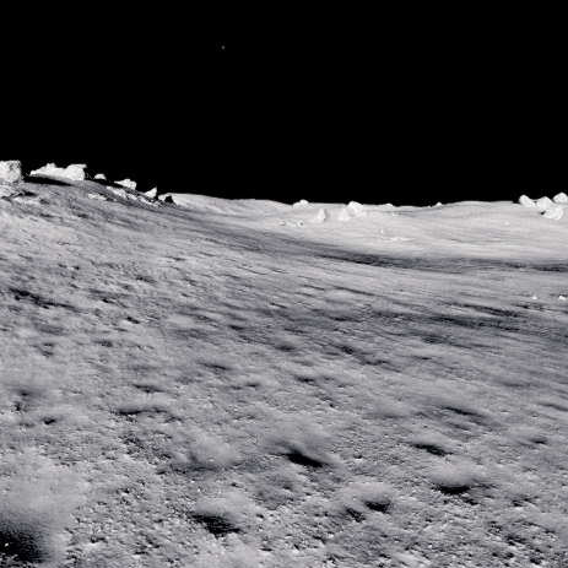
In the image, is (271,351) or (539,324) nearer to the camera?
(271,351)

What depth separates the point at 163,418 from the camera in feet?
23.7

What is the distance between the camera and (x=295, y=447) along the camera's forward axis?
6712 mm

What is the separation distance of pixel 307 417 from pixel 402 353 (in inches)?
202

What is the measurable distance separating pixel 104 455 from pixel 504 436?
24.1ft

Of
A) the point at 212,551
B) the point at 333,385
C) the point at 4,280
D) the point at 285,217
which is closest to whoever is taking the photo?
the point at 212,551

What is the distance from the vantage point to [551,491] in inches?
243

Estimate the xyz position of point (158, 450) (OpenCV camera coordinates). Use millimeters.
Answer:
(-2092, 2788, 6280)

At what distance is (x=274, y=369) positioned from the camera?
989 cm

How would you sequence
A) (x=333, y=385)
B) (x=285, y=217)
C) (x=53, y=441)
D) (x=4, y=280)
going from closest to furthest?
1. (x=53, y=441)
2. (x=333, y=385)
3. (x=4, y=280)
4. (x=285, y=217)

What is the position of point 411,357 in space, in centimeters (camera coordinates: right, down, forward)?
(370, 218, 1155)

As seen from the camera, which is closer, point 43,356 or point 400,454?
point 400,454

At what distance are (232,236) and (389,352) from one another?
3151cm

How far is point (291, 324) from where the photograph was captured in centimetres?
1383

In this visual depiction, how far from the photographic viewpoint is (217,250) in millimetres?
29388

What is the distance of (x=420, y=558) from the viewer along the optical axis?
4.68 meters

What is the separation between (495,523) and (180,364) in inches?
281

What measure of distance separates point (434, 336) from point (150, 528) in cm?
1142

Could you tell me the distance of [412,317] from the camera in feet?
53.1

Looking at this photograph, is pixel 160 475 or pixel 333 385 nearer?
pixel 160 475

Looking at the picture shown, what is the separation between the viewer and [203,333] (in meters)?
12.2

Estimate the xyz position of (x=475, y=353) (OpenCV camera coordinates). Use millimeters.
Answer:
(5874, 2199, 12320)

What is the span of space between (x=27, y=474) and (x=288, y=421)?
4.40 metres
